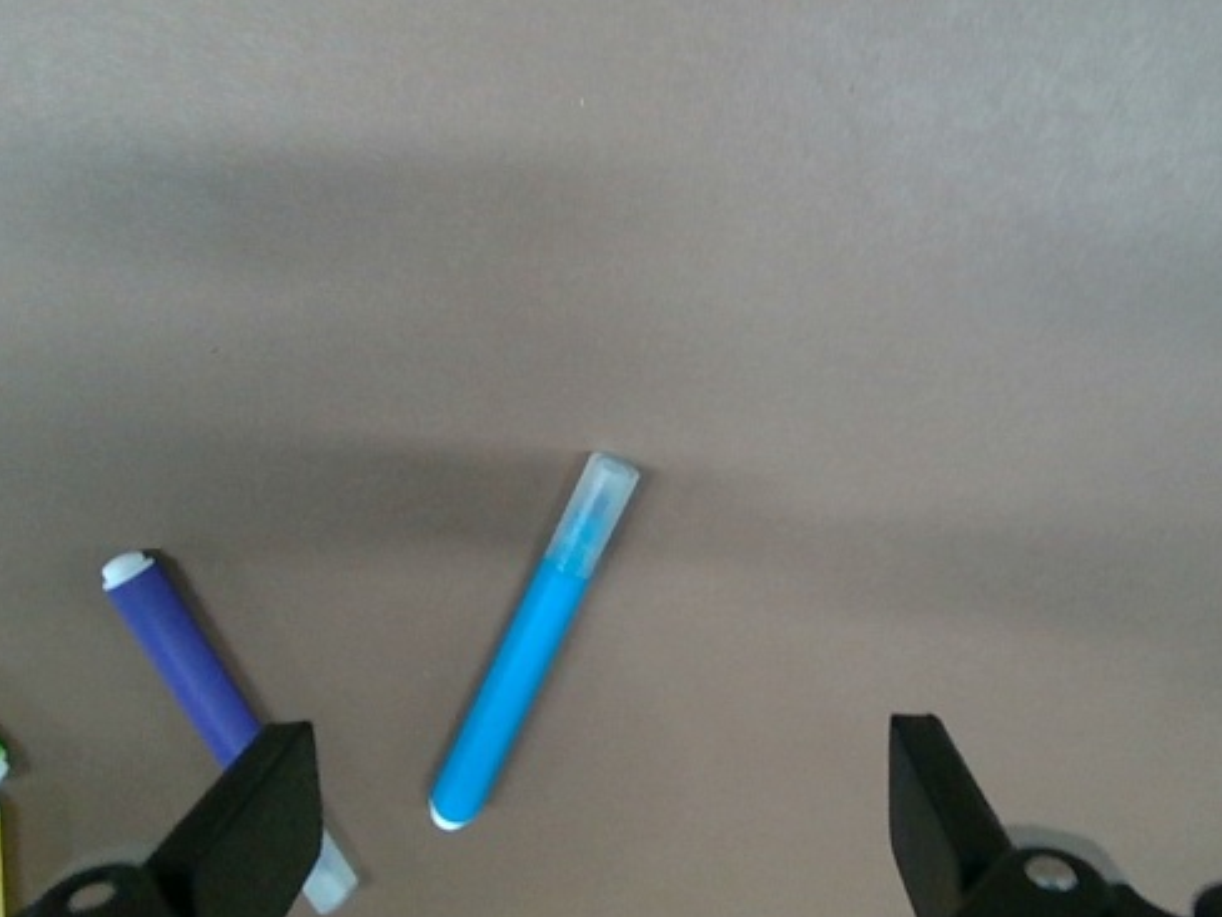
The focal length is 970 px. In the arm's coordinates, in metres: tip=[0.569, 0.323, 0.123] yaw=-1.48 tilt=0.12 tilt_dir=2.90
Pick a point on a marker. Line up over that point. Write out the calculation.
Marker: pixel (604, 489)
Where the gripper would land: (645, 484)
Gap right in the image: about -0.011 m
Gap up in the image: about 0.001 m
Image right, in the arm's axes = (cos(yaw), sin(yaw)) = (cos(-1.48), sin(-1.48)) = (0.091, -0.996)
Image up, in the arm's axes = (-sin(yaw), cos(yaw)) = (0.996, 0.091)
Move = gap right * image right + gap up * image up = -0.011 * (0.091, -0.996) + 0.001 * (0.996, 0.091) = (0.000, 0.011) m
New position = tip + move = (0.569, 0.323) + (0.000, 0.011) = (0.569, 0.334) m
Length of the move = sqrt(0.000^2 + 0.011^2) = 0.011 m
Already lined up (within 0.02 m)? 0.011 < 0.02, so yes
